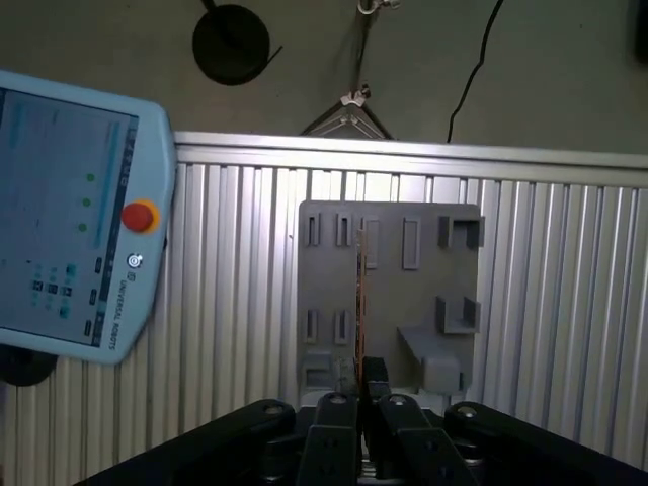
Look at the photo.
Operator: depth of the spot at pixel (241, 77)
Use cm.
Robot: 124.4 cm
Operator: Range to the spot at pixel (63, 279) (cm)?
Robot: 44.2 cm
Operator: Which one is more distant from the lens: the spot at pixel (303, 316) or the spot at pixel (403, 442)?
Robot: The spot at pixel (303, 316)
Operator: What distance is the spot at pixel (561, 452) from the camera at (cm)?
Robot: 9.1 cm
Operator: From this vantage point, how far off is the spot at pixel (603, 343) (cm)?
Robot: 46.8 cm
